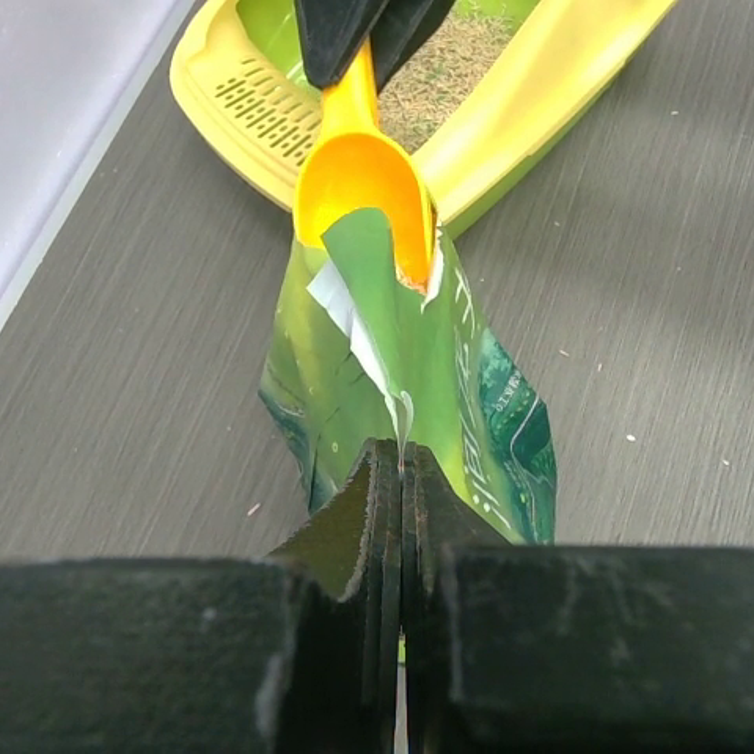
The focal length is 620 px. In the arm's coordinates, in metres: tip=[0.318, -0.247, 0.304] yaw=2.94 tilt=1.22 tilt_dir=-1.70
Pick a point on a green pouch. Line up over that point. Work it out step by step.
Green pouch: pixel (377, 360)
Spot straight below the gripper: (479, 545)
Error right in the image ≈ -0.005 m
Error up in the image ≈ 0.024 m
Image right, in the arm's axes = (cos(yaw), sin(yaw)) = (cos(2.94), sin(2.94)) = (-0.980, 0.200)
Image up, in the arm's axes = (-sin(yaw), cos(yaw)) = (-0.200, -0.980)
Move = error right × image right + error up × image up = -0.005 × (-0.980, 0.200) + 0.024 × (-0.200, -0.980) = (0.000, -0.025) m
Target = tip + move = (0.318, -0.247) + (0.000, -0.025) = (0.318, -0.272) m
Distance to move = √(0.000² + (-0.025)²) = 0.025 m
Lined up already (within 0.02 m)? 0.025 ≥ 0.02, so no
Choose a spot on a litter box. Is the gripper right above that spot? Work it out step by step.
Litter box: pixel (556, 54)
Spot straight below the gripper: (479, 545)
Error right in the image ≈ 0.067 m
Error up in the image ≈ 0.284 m
Image right, in the arm's axes = (cos(yaw), sin(yaw)) = (cos(2.94), sin(2.94)) = (-0.980, 0.200)
Image up, in the arm's axes = (-sin(yaw), cos(yaw)) = (-0.200, -0.980)
Move = error right × image right + error up × image up = 0.067 × (-0.980, 0.200) + 0.284 × (-0.200, -0.980) = (-0.122, -0.265) m
Target = tip + move = (0.318, -0.247) + (-0.122, -0.265) = (0.196, -0.512) m
Distance to move = √((-0.122)² + (-0.265)²) = 0.292 m
Lined up (within 0.02 m)? 0.292 ≥ 0.02, so no
